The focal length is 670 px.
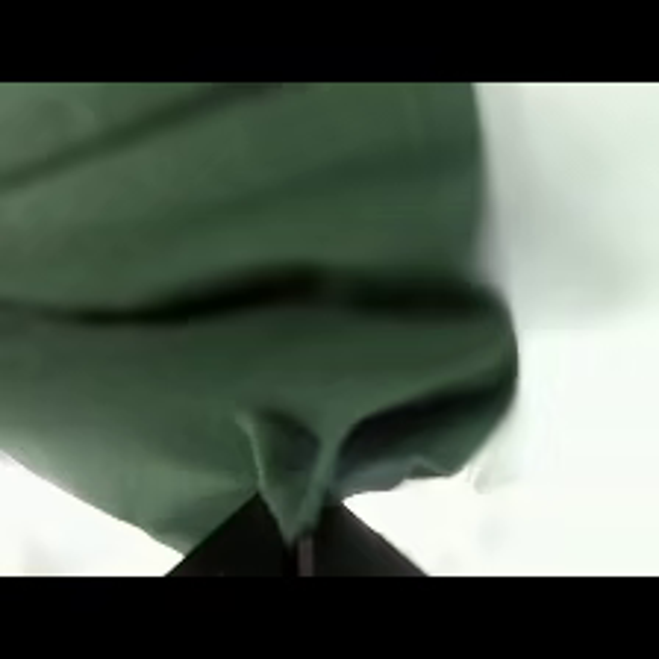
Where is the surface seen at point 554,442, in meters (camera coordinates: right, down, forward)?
(0.081, 0.023, 0.204)

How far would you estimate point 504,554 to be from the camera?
9.17 inches

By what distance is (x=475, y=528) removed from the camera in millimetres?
236

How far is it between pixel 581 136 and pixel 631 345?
2.20 inches

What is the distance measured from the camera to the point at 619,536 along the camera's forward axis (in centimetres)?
20.3

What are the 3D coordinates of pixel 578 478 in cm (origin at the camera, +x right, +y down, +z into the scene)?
(8.8, 3.4, 20.5)

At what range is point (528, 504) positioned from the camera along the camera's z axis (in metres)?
0.219

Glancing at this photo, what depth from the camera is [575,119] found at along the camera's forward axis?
15.5 cm

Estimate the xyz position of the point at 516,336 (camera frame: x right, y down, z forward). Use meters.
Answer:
(0.067, -0.009, 0.196)

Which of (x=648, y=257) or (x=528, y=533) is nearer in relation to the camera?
(x=648, y=257)

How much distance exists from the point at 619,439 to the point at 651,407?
0.014 metres

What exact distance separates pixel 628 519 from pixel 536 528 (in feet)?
0.097

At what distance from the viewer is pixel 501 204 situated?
0.587 ft

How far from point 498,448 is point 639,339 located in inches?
2.34

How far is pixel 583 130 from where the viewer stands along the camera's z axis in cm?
15.5

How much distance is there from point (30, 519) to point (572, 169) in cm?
42.3

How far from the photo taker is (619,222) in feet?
0.529

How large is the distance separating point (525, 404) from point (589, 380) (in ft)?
0.071

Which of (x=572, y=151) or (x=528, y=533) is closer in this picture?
(x=572, y=151)

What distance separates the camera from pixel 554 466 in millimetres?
208
